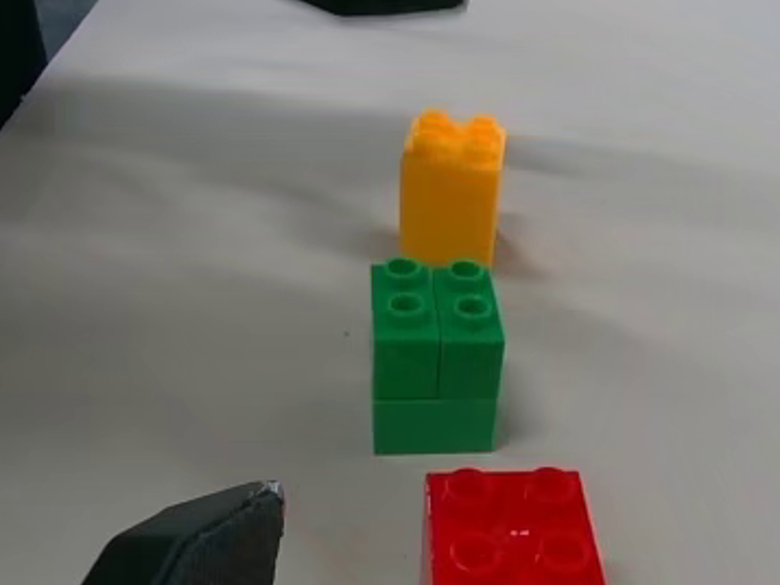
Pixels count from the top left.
Prompt: Is it true that the small red studded plastic cube near (x=512, y=572) is closer to the camera than the orange-yellow studded plastic block near (x=453, y=162)?
Response: Yes.

Prompt: With depth measured from the camera, does `depth(the small red studded plastic cube near (x=512, y=572)) > depth(the orange-yellow studded plastic block near (x=453, y=162))` hold?
Response: No.

